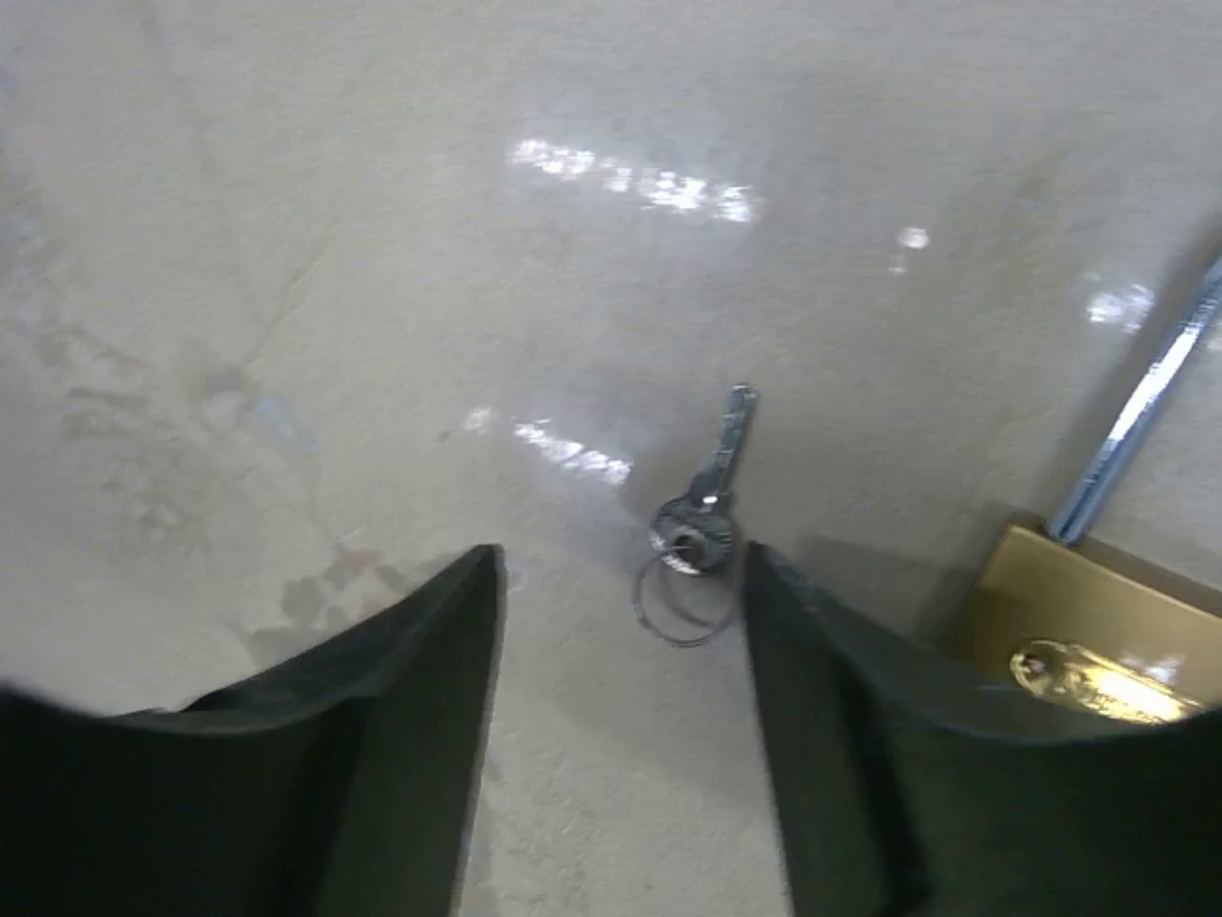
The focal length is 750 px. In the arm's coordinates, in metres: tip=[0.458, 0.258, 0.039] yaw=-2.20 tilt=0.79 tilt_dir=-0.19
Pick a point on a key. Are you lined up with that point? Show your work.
Key: pixel (694, 530)
Spot straight below the gripper: (662, 532)
Error right in the picture ≈ 0.007 m
Error up in the picture ≈ 0.002 m
Picture right, in the arm's axes = (cos(yaw), sin(yaw)) = (cos(-2.20), sin(-2.20)) = (-0.589, -0.808)
Picture up, in the arm's axes = (-sin(yaw), cos(yaw)) = (0.808, -0.589)
Move = error right · picture right + error up · picture up = 0.007 · (-0.589, -0.808) + 0.002 · (0.808, -0.589) = (-0.003, -0.007) m
New position = tip + move = (0.458, 0.258) + (-0.003, -0.007) = (0.455, 0.251) m
Distance to move = √((-0.003)² + (-0.007)²) = 0.008 m
Lined up (within 0.02 m)? 0.008 < 0.02, so yes
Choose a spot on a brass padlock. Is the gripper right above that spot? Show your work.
Brass padlock: pixel (1100, 631)
Spot straight below the gripper: (662, 532)
Error right in the picture ≈ 0.084 m
Error up in the picture ≈ -0.005 m
Picture right, in the arm's axes = (cos(yaw), sin(yaw)) = (cos(-2.20), sin(-2.20)) = (-0.589, -0.808)
Picture up, in the arm's axes = (-sin(yaw), cos(yaw)) = (0.808, -0.589)
Move = error right · picture right + error up · picture up = 0.084 · (-0.589, -0.808) + (-0.005) · (0.808, -0.589) = (-0.054, -0.065) m
New position = tip + move = (0.458, 0.258) + (-0.054, -0.065) = (0.404, 0.193) m
Distance to move = √((-0.054)² + (-0.065)²) = 0.085 m
Lined up (within 0.02 m)? 0.085 ≥ 0.02, so no
